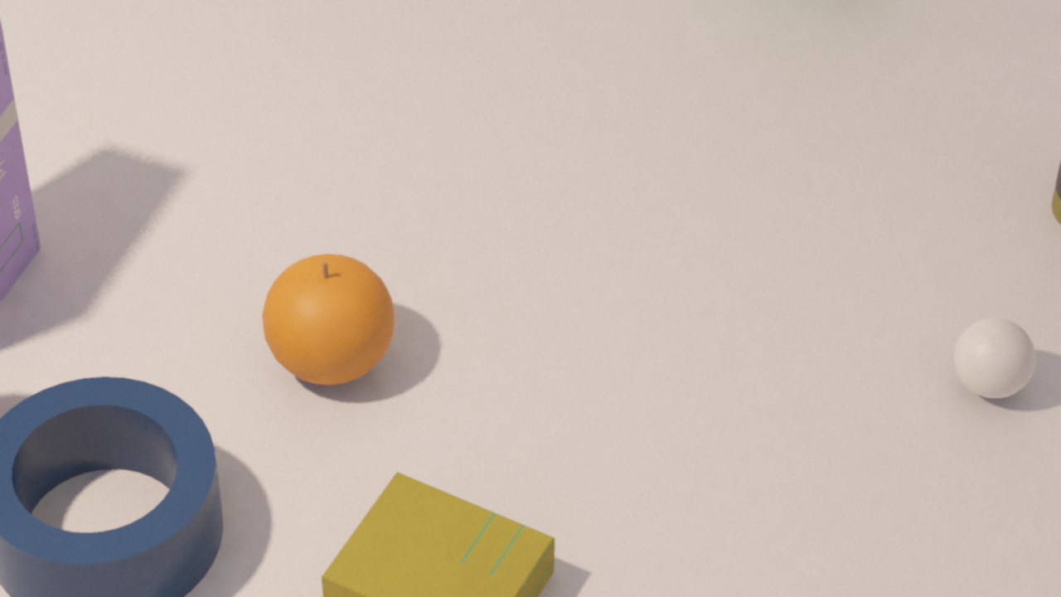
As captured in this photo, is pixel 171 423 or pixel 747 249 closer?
pixel 171 423

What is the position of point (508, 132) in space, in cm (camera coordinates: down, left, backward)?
(-9.0, 1.2, -147.3)

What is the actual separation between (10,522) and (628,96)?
448 millimetres

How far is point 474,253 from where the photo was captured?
1.411m

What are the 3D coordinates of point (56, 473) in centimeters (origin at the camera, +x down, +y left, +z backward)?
(8.4, 22.7, -129.6)

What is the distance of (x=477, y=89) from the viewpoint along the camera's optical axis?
4.907 feet

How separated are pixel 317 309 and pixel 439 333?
0.088 metres

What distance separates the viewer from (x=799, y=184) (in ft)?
4.750

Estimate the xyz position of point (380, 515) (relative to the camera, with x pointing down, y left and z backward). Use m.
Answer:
(0.101, 0.070, -1.257)

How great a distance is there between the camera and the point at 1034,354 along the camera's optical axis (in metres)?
1.331

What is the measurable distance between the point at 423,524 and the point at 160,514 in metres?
0.121

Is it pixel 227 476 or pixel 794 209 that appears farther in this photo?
pixel 794 209

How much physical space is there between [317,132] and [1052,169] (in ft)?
1.306

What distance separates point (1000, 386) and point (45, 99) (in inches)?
21.44

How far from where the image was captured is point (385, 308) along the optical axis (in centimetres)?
132.4

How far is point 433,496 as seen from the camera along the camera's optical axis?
1.265 meters

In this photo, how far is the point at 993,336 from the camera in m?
1.322

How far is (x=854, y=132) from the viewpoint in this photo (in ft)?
4.842

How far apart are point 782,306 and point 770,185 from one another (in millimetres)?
88

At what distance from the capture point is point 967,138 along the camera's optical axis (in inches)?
58.00
